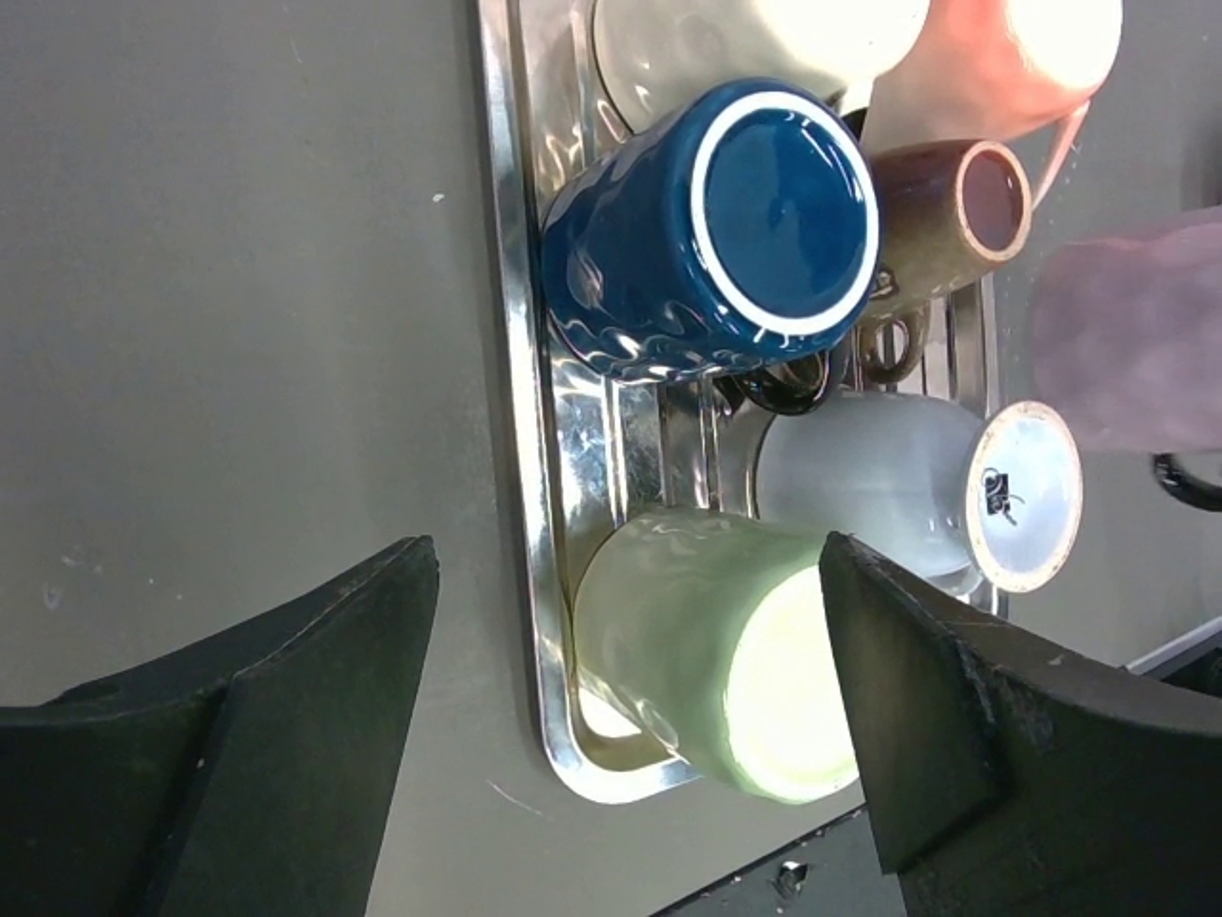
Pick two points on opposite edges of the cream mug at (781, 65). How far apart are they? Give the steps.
Actual size ~ 10.5 cm
Endpoints: (598, 65), (892, 65)
Apparent size = 892 - 598 = 294 px
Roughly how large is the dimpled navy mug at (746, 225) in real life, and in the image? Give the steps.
Actual size ~ 11.2 cm
Endpoints: (543, 280), (873, 191)
Apparent size = sqrt((873 - 543)**2 + (280 - 191)**2) = 342 px
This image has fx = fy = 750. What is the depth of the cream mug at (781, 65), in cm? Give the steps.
Distance from the camera = focal length * actual size / apparent size = 750 * 10.5 / 294 = 26.8 cm
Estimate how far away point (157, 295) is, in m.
0.217
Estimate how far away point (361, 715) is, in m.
0.109
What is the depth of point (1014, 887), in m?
0.075
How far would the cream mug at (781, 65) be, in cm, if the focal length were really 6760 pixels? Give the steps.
Distance from the camera = focal length * actual size / apparent size = 6760 * 10.5 / 294 = 241.4 cm
